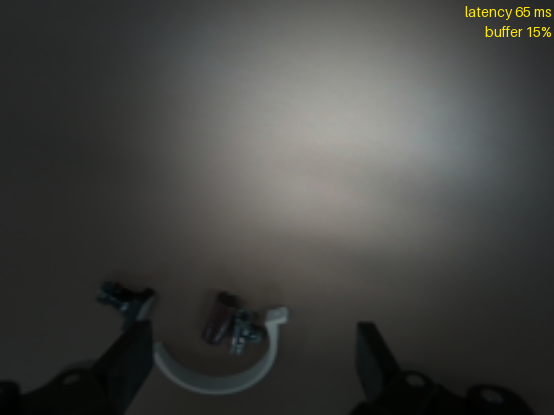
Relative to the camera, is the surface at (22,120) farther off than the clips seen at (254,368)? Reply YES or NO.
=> NO
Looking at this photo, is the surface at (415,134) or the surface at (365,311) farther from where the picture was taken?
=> The surface at (365,311) is the farther one.
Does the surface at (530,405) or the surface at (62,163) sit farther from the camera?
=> That's the surface at (530,405).
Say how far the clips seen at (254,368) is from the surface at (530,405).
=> Best guess: 390 millimeters.
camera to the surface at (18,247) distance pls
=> 417 millimeters from the camera.
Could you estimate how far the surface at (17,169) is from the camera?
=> It's about 390 millimeters away.
